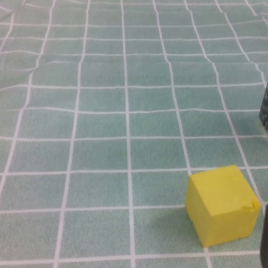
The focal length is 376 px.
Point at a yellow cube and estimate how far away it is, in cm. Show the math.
Position in the image: (222, 205)
Opposite edges: (214, 169), (232, 240)
Apparent span = √((232 − 214)² + (240 − 169)²) = 73 px
Physical span ≈ 4.8 cm
Depth = focal length × physical span / apparent span = 376 × 4.8 / 73 = 24.7 cm
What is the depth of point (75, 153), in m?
0.310
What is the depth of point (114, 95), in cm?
37.5
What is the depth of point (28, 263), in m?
0.235
